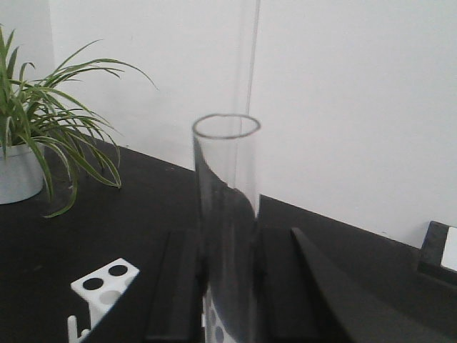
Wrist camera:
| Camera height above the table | 38.3 centimetres |
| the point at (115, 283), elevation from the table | 9.4 centimetres |
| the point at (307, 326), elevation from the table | 32.7 centimetres |
